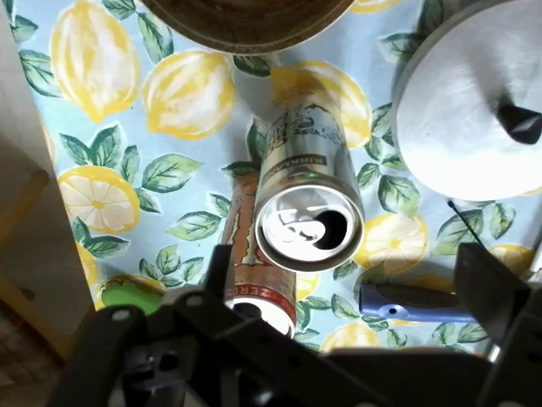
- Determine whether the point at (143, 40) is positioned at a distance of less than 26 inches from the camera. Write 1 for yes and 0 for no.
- 1
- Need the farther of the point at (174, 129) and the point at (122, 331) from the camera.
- The more distant is the point at (174, 129).
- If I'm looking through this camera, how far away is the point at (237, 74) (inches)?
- Roughly 12.5 inches from the viewpoint.
